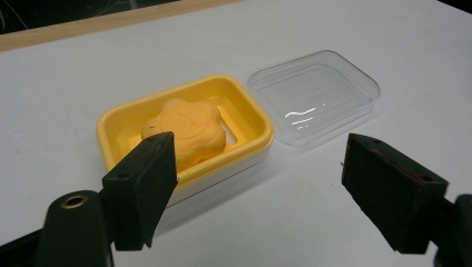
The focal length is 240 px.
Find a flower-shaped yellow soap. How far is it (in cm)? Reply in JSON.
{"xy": [190, 119], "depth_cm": 18.5}
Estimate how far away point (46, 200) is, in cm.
18.9
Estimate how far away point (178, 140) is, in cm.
17.3
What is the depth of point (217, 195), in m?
0.197
